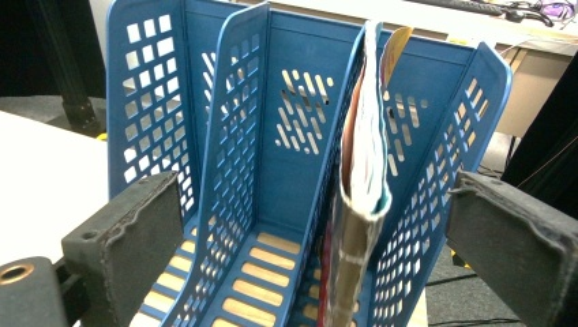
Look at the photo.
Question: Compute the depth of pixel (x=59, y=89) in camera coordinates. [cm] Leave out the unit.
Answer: 143.2

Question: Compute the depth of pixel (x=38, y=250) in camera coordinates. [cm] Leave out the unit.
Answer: 34.2

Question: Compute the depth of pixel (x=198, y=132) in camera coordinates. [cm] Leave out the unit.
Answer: 33.9

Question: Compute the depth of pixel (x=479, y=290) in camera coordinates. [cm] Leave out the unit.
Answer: 105.2

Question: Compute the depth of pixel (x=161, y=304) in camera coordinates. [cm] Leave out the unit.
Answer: 30.9

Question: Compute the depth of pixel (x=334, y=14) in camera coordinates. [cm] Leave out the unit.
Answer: 120.4

